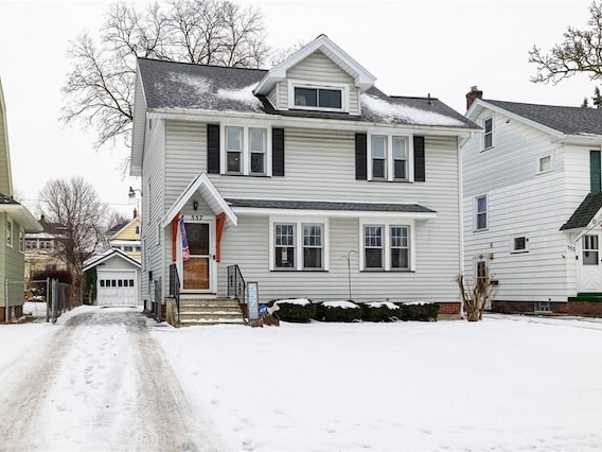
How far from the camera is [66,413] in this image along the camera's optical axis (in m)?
7.03

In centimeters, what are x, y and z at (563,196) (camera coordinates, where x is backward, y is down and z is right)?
(-2236, -94, 848)

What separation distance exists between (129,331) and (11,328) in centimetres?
311

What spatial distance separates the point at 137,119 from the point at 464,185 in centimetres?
1325

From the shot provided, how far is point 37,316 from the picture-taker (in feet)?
77.1

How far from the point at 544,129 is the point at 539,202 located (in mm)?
2439

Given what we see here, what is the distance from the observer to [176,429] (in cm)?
650

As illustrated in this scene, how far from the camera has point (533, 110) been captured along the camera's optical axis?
25673 millimetres

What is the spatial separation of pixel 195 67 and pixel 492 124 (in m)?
11.5

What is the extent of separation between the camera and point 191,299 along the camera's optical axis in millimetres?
17580

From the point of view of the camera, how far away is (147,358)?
35.9ft

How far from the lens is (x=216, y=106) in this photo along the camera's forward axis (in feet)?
62.5

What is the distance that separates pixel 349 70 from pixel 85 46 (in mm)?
18582

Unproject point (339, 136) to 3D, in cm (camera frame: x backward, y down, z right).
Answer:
(-2015, -262, 113)

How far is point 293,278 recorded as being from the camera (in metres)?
19.4

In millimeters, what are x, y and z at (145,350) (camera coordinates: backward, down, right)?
(-11940, 2165, -2699)

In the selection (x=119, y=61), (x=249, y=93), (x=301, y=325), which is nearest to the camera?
(x=301, y=325)

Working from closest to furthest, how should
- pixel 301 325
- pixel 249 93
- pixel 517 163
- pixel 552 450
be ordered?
pixel 552 450 → pixel 301 325 → pixel 249 93 → pixel 517 163

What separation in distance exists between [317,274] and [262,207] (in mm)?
2584

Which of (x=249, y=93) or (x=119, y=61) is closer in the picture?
(x=249, y=93)

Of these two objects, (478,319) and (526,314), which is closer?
(478,319)

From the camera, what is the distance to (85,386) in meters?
8.40

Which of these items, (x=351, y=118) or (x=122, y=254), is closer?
(x=351, y=118)
